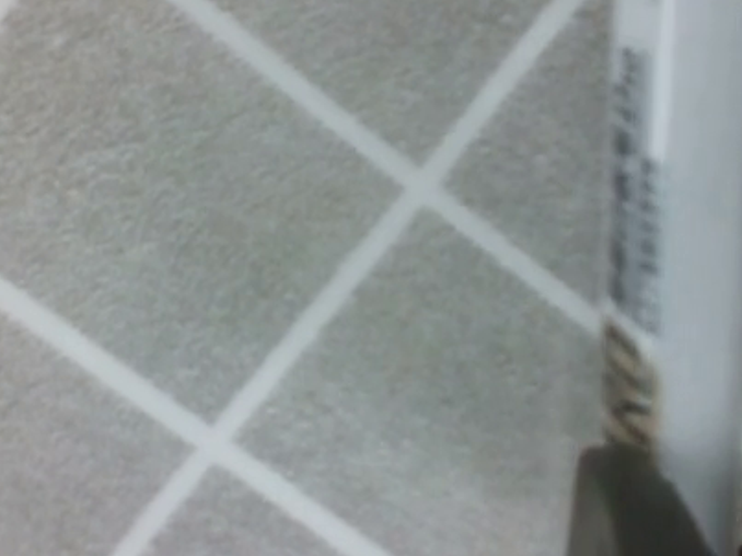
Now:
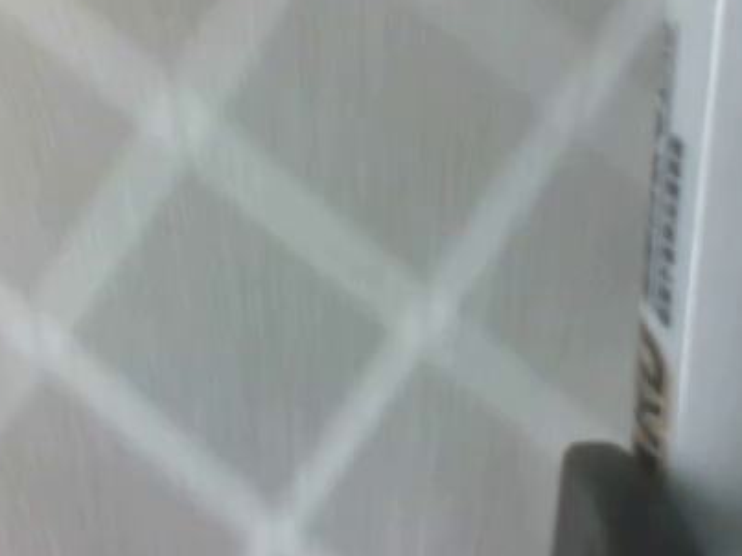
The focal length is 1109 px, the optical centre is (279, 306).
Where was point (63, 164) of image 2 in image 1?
out of view
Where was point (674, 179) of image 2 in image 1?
moved
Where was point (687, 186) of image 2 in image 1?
moved
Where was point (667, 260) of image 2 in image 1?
moved
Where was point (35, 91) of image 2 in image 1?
out of view
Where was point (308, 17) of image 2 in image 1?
out of view
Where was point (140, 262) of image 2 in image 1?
out of view
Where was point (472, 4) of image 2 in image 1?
out of view
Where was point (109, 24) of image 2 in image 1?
out of view
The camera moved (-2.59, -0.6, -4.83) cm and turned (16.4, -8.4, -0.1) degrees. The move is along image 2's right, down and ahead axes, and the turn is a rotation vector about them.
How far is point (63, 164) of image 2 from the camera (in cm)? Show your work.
In image 1: out of view, so can't triangulate
Estimated depth ≈ 18.6 cm
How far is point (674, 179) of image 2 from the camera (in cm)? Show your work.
In image 1: it moved, so can't triangulate
Estimated depth ≈ 10.1 cm
